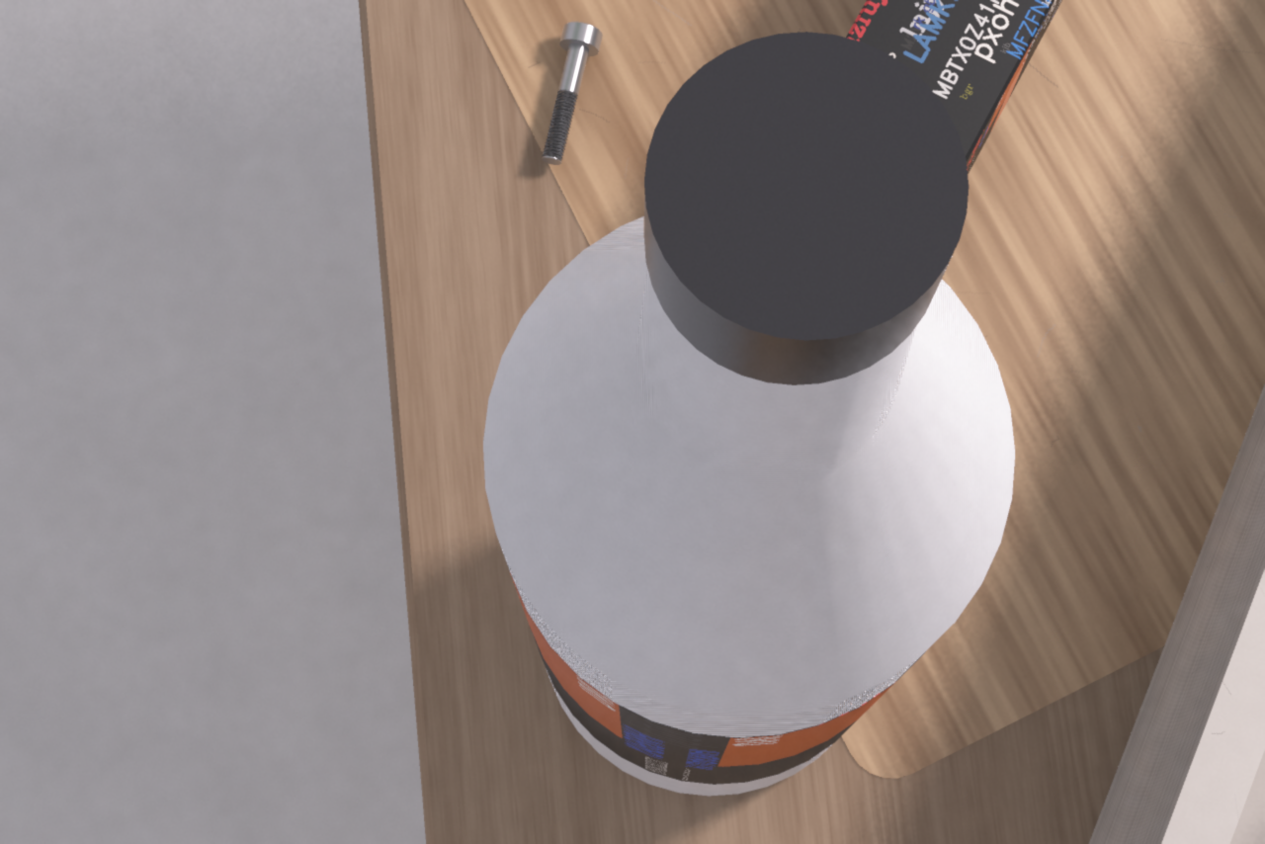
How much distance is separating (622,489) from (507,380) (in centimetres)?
4.1

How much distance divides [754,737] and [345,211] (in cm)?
111.2

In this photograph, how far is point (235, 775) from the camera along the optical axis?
134.3 cm

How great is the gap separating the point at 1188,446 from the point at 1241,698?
0.328 ft

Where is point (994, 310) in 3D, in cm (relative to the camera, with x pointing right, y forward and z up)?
(8.4, 51.5, 2.6)

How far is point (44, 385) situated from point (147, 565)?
0.14 metres

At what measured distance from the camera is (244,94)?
1.44m

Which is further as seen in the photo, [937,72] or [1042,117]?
[1042,117]

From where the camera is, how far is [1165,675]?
1.576 feet

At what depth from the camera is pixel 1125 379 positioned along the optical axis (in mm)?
511

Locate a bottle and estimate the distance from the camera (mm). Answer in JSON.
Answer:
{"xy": [755, 424], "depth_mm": 237}

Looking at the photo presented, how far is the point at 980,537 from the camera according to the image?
306 millimetres

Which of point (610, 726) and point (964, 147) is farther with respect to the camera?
point (964, 147)

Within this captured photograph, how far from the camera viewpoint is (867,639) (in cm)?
29.9

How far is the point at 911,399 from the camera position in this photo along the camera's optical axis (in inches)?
10.69

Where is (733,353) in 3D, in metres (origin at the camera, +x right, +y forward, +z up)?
(0.010, 0.212, 0.007)

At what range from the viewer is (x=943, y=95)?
0.48m
